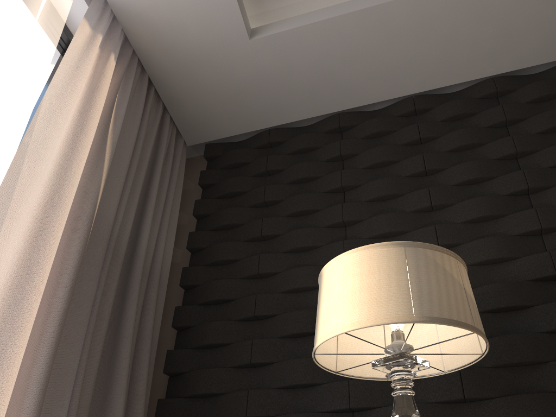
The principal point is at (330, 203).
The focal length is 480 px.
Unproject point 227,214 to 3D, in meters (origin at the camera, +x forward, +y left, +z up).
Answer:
(2.38, 0.52, -0.05)

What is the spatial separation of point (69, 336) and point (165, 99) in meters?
1.35

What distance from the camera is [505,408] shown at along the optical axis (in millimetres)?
1559

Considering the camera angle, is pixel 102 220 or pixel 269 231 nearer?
pixel 102 220

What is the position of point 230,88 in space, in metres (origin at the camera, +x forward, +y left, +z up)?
(2.43, 0.51, 0.59)

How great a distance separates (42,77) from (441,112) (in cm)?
170

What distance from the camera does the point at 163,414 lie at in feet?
6.20

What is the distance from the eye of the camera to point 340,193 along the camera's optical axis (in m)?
2.30

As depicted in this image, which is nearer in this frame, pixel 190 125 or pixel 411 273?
pixel 411 273

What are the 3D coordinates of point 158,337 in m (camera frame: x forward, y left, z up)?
(2.20, 0.79, -0.62)

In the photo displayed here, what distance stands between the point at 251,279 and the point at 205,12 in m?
1.20

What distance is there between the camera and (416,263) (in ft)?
3.92

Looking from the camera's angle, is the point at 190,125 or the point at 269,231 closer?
the point at 269,231

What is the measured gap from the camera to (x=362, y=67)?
7.66 ft

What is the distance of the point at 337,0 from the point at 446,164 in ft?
3.03

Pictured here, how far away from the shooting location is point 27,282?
1.41 m

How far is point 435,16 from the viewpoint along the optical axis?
2.11 metres

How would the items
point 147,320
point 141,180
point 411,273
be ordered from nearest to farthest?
1. point 411,273
2. point 147,320
3. point 141,180

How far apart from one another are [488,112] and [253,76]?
1156 mm

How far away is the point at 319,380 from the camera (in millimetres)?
1792

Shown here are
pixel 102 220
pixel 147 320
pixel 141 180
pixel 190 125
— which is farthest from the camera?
pixel 190 125

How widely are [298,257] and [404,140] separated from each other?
2.52 feet

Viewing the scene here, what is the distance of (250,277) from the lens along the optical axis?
7.10 feet
